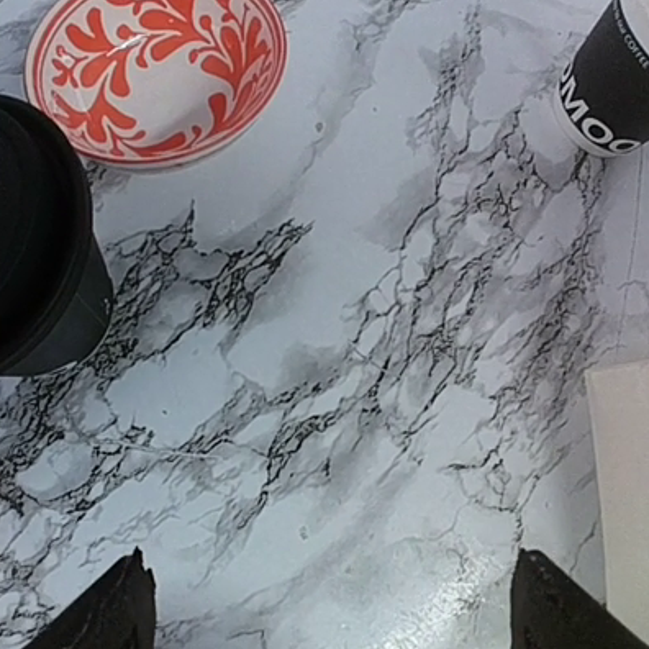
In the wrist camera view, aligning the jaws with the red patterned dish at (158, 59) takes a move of three inches left and four inches up.
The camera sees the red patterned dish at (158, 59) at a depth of ten inches.
